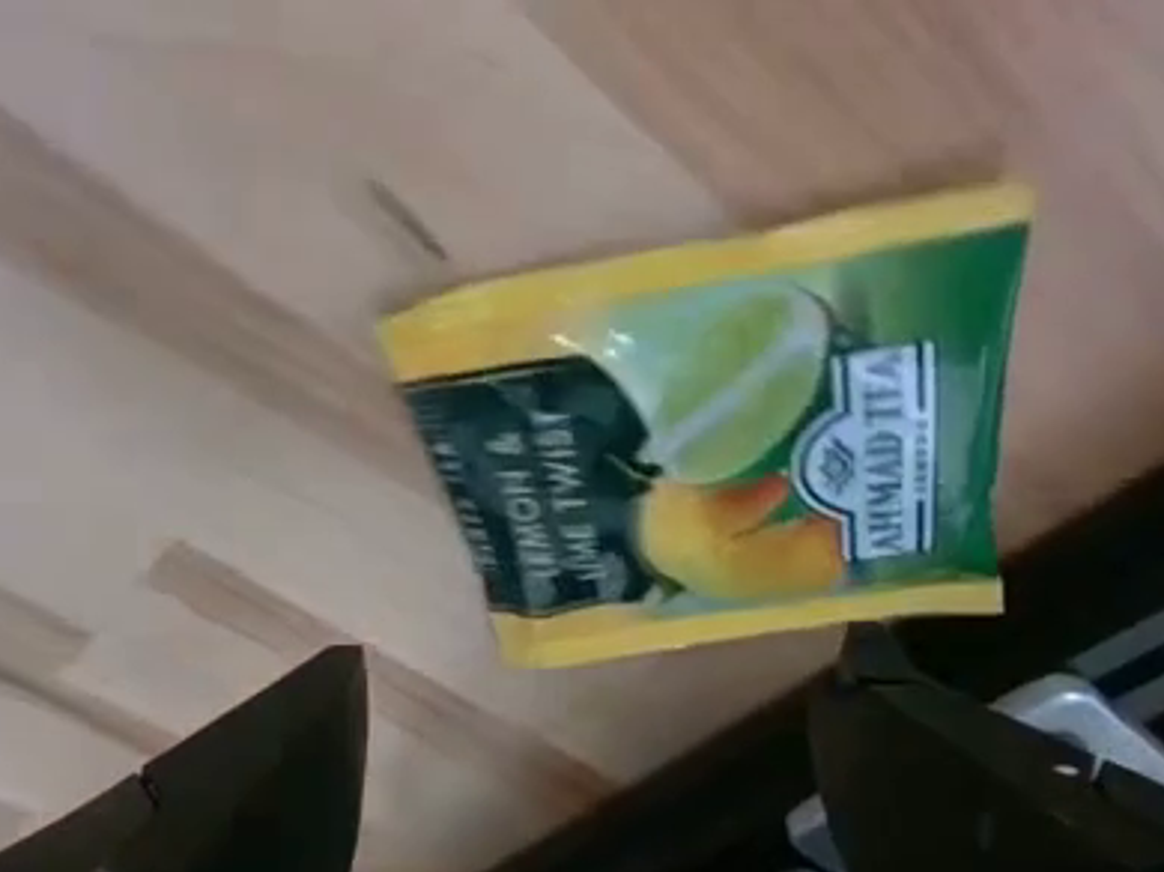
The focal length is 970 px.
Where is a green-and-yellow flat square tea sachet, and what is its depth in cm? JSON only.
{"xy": [735, 425], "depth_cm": 12.8}
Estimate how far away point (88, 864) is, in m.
0.061
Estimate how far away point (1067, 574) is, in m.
0.139
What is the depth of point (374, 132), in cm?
10.7
